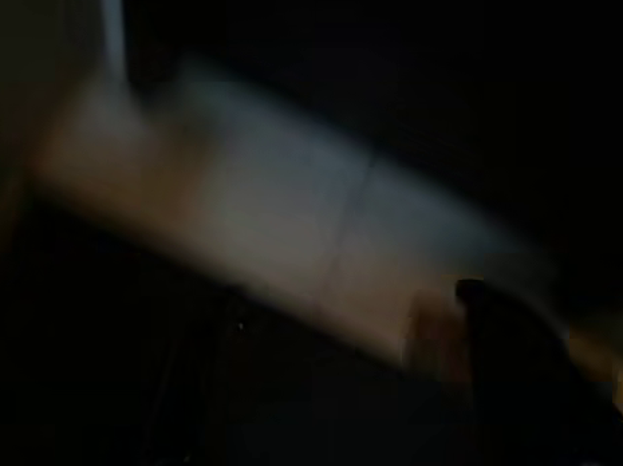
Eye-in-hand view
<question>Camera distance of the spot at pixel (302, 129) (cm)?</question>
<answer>93.7 centimetres.</answer>
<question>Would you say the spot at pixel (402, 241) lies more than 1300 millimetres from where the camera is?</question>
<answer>No.</answer>
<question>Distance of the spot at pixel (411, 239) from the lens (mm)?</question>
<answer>945 millimetres.</answer>
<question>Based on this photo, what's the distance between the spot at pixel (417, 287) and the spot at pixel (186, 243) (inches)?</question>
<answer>15.1 inches.</answer>
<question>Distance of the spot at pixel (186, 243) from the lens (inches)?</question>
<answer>32.8 inches.</answer>
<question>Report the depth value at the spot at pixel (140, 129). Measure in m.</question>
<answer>0.871 metres.</answer>
